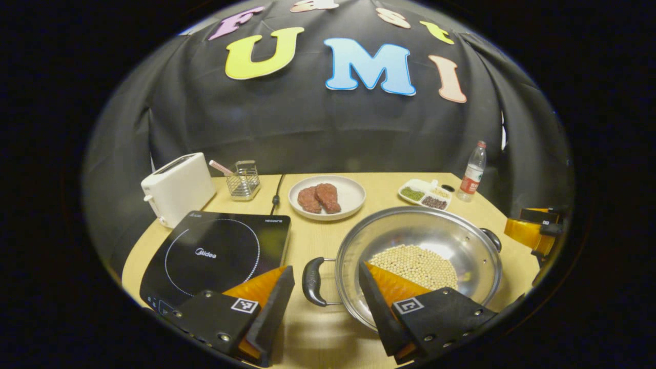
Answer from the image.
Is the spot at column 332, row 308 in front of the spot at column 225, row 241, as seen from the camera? yep
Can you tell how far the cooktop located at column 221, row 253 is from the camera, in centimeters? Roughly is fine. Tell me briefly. Somewhere near 22 centimeters.
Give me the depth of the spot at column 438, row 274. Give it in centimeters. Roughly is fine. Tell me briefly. Somewhere near 20 centimeters.
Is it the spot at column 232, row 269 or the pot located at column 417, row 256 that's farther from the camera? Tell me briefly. It's the pot located at column 417, row 256.
